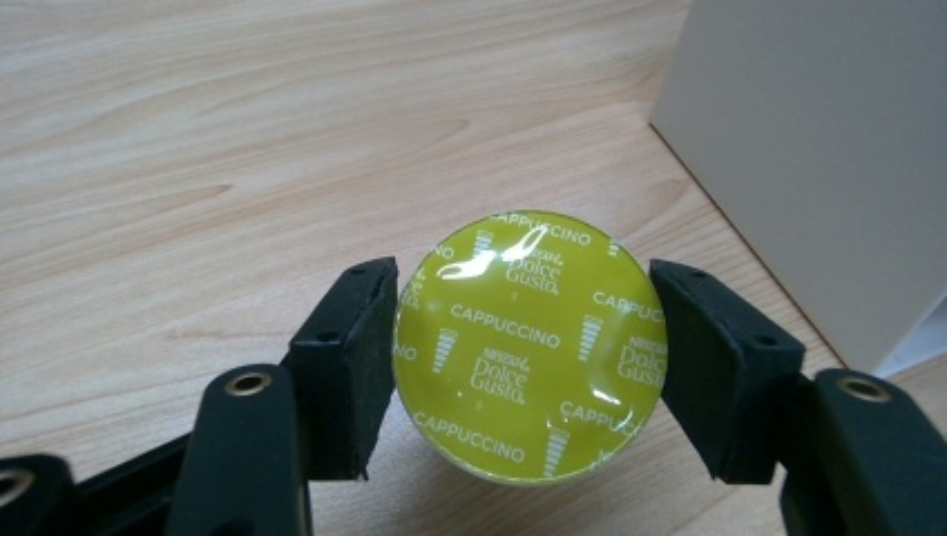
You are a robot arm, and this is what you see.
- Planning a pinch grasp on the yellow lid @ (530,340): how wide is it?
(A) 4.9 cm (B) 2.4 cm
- (A) 4.9 cm
